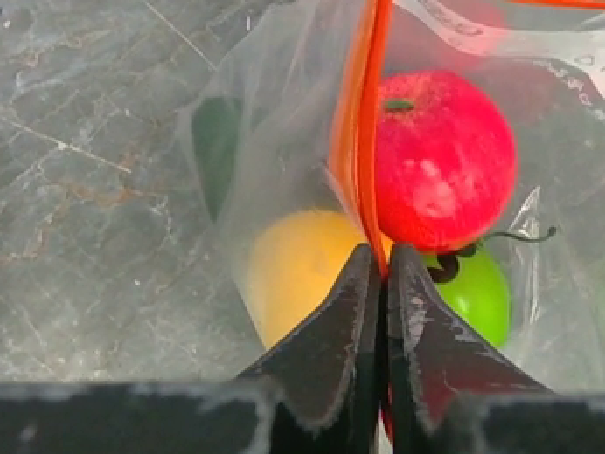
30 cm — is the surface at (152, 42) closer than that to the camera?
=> No
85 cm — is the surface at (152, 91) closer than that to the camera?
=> Yes
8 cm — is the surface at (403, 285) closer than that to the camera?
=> No
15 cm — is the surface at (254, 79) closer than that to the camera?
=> No
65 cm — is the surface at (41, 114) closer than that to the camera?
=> Yes
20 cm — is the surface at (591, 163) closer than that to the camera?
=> No
